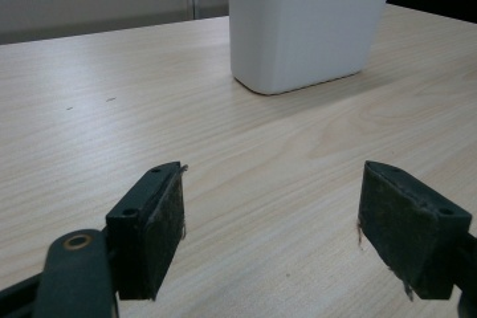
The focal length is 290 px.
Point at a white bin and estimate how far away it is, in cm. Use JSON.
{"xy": [301, 40], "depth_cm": 23.9}
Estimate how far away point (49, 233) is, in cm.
14.1
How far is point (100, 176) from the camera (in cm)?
17.4
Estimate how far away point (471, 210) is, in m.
0.169
